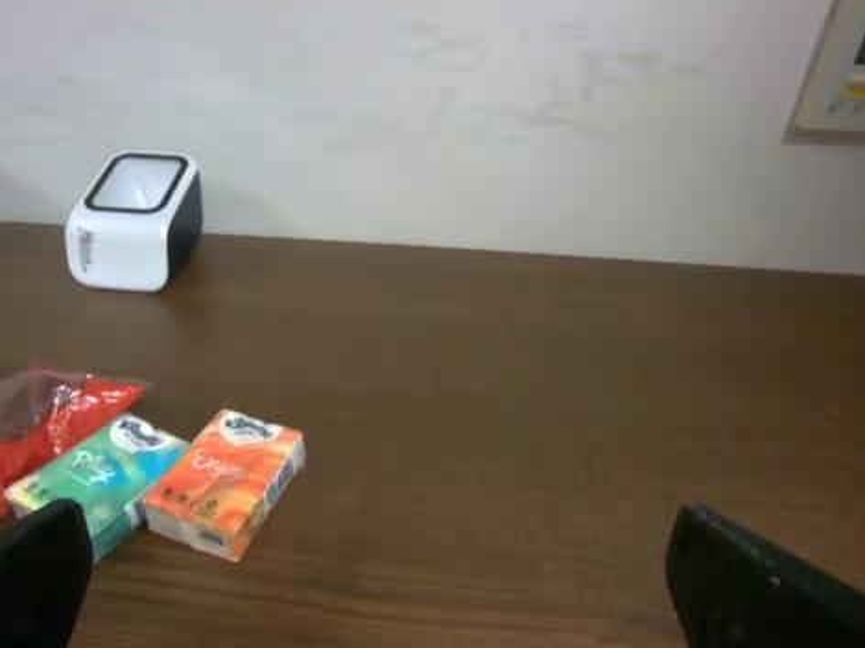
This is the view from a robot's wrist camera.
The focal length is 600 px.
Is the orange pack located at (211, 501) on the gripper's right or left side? That's left.
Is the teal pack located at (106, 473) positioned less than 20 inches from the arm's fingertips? Yes.
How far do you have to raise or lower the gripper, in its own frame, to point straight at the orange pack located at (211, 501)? You'd move 5.0 inches down.
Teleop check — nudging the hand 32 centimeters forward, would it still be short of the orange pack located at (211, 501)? No.
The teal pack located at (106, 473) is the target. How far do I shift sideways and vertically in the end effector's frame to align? Shift 5.2 inches left and 4.7 inches down.
